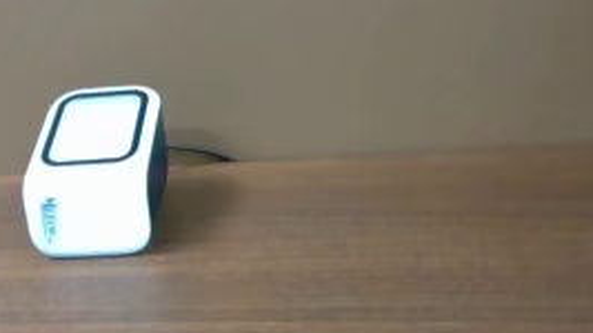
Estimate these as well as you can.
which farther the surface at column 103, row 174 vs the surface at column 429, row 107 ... the surface at column 429, row 107
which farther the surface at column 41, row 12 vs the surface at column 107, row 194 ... the surface at column 41, row 12
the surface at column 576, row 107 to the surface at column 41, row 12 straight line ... 18.0 inches
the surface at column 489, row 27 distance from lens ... 23.2 inches
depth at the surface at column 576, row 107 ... 24.2 inches
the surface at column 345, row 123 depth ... 24.8 inches
